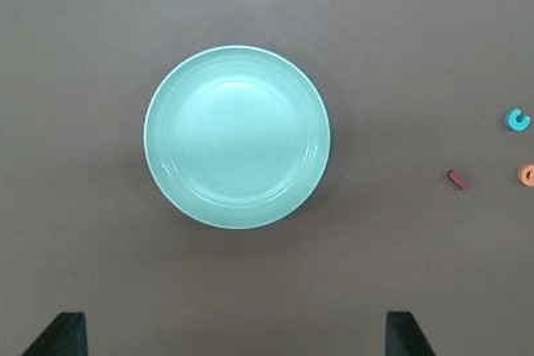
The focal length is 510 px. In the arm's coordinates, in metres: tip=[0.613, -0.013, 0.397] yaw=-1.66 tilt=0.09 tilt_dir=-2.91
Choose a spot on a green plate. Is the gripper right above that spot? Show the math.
Green plate: at (237, 124)
Where the gripper would land: (250, 126)
Gap right in the picture ≈ -0.014 m
Gap up in the picture ≈ 0.002 m
Picture right, in the arm's axes = (cos(yaw), sin(yaw)) = (cos(-1.66), sin(-1.66)) = (-0.089, -0.996)
Picture up, in the arm's axes = (-sin(yaw), cos(yaw)) = (0.996, -0.089)
Move = gap right × picture right + gap up × picture up = -0.014 × (-0.089, -0.996) + 0.002 × (0.996, -0.089) = (0.003, 0.014) m
Target = tip + move = (0.613, -0.013) + (0.003, 0.014) = (0.616, 0.001) m
Length of the move = √(0.003² + 0.014²) = 0.014 m
Lined up (within 0.02 m)? 0.014 < 0.02, so yes
